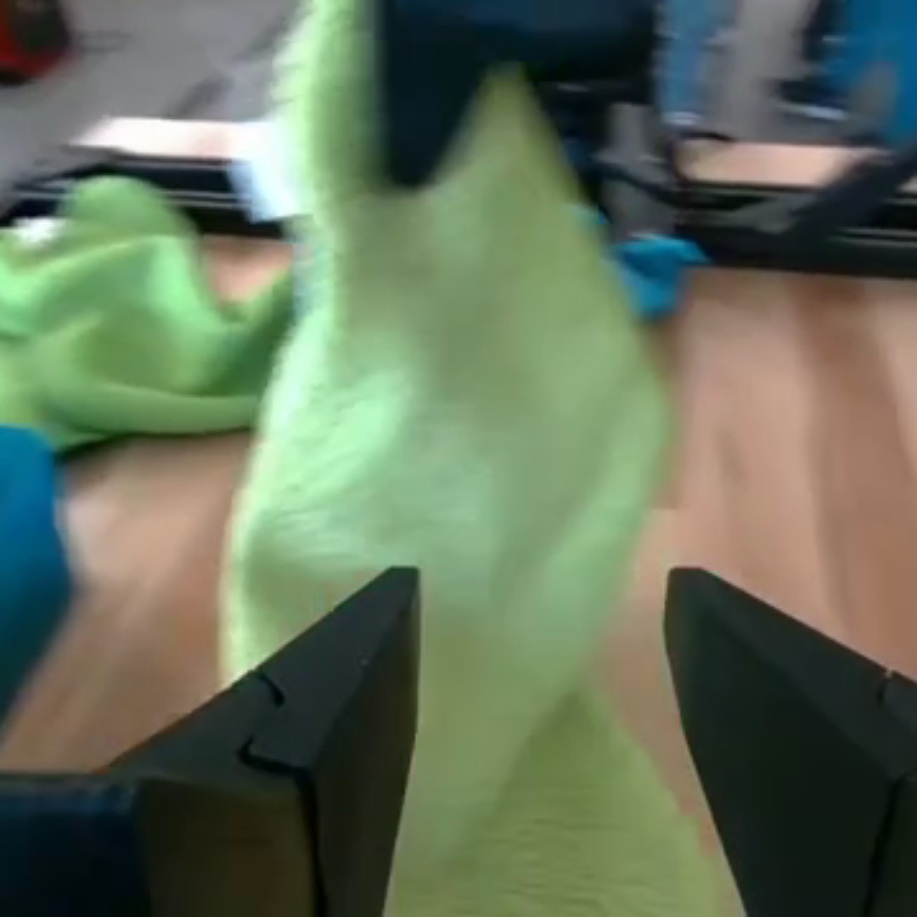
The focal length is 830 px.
The green cloth at 105,355: how far in front of the fingers, along the direction the hand points (cm)?
28.0 centimetres forward.
Relative to my fingertips, how far to the side is the green cloth at 105,355 (cm)?
18.6 centimetres to the left, roughly.
